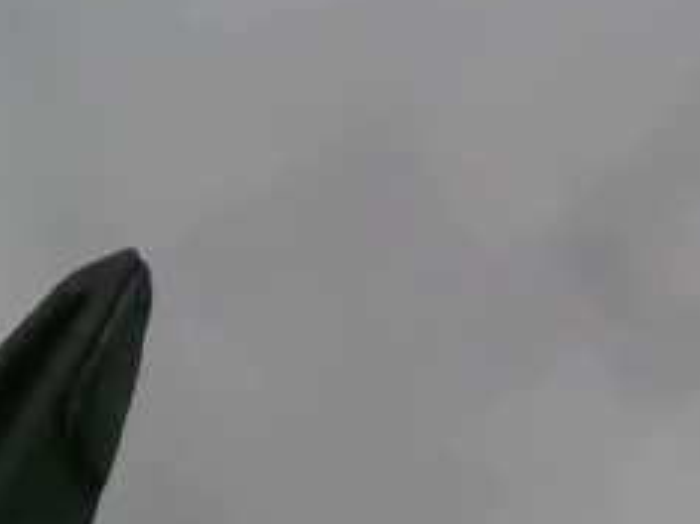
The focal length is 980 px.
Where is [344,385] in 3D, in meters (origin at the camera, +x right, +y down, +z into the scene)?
(-0.002, 0.043, 0.338)

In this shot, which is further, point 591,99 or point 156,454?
point 156,454

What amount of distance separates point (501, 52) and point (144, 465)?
10.33 inches

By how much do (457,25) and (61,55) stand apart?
12.9cm

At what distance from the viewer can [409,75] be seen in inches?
10.06

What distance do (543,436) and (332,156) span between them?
0.115m

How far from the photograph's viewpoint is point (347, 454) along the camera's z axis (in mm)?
360

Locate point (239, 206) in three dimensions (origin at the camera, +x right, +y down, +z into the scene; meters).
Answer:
(-0.034, -0.017, 0.309)

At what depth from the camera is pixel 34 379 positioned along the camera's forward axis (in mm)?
101

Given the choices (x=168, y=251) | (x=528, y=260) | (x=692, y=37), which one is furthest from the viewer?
(x=168, y=251)

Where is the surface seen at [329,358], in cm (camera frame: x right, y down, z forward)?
(-0.7, 3.3, 33.4)

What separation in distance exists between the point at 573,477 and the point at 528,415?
3.0cm

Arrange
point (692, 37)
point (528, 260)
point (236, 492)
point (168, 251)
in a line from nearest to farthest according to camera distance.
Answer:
point (692, 37), point (528, 260), point (168, 251), point (236, 492)

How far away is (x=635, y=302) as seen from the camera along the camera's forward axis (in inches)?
10.48

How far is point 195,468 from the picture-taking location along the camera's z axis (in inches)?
16.14

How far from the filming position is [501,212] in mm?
268

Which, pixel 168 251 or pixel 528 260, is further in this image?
pixel 168 251

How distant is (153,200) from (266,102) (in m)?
0.064

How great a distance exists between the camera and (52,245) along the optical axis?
0.360 metres

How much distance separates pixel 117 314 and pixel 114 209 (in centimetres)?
22.7

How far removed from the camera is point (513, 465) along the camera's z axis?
327 millimetres

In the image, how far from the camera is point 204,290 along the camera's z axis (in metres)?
0.340

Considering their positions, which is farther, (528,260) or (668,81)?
(528,260)
